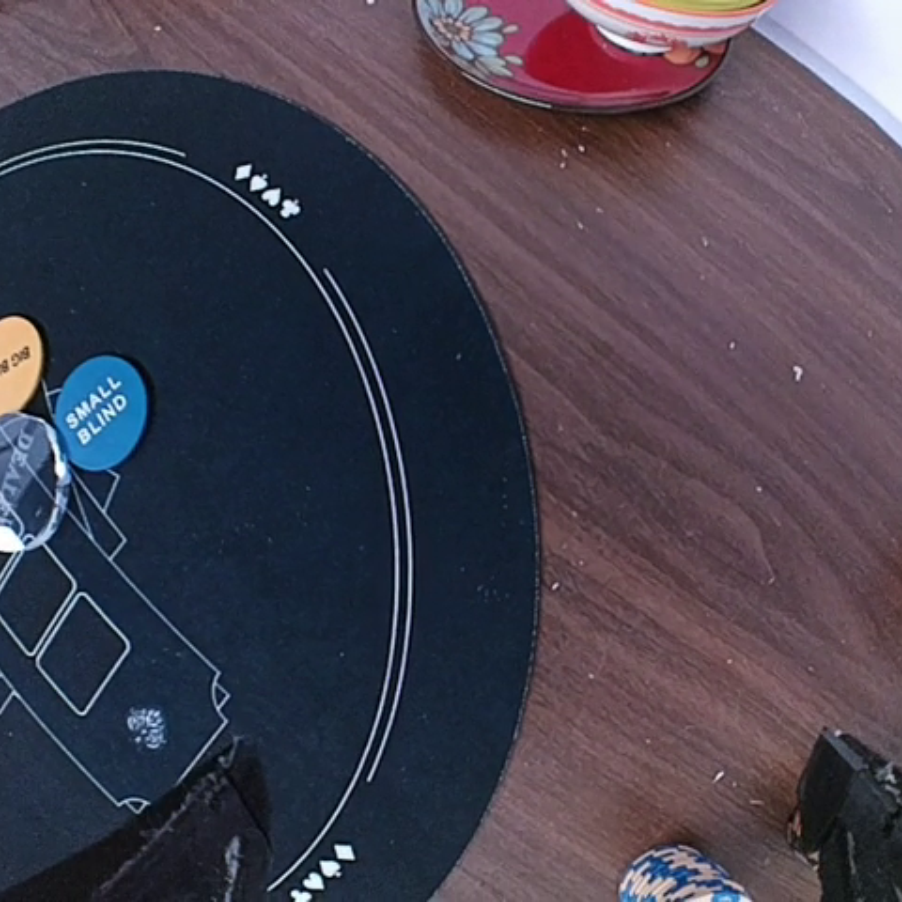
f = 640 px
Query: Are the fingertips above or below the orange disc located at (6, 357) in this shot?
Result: below
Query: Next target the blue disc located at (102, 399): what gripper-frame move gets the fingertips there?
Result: left: 18.1 centimetres / up: 1.5 centimetres / forward: 15.0 centimetres
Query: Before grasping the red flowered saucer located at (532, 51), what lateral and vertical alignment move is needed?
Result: left: 0.2 centimetres / up: 15.3 centimetres
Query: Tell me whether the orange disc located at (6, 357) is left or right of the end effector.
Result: left
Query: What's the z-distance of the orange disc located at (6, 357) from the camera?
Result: approx. 22.1 centimetres
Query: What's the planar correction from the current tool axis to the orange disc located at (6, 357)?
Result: left: 24.3 centimetres / up: 3.5 centimetres
